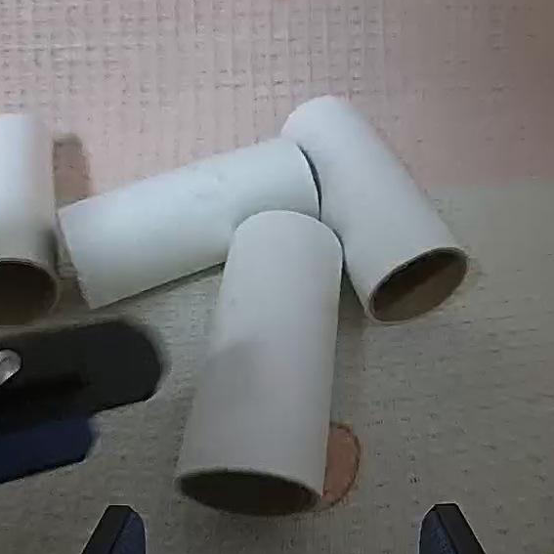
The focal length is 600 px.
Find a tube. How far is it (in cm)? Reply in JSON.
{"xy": [255, 442], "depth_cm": 16.5}
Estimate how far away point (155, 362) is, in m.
0.127
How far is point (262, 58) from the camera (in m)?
0.288
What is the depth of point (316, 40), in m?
0.285
